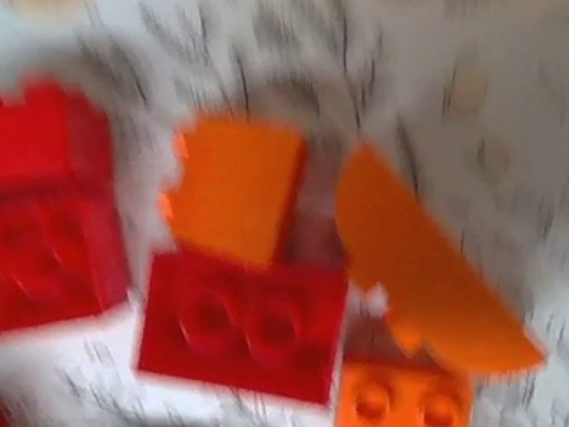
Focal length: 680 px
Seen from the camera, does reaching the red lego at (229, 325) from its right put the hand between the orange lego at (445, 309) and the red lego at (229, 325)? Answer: yes
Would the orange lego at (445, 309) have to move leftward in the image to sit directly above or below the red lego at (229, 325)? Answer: yes
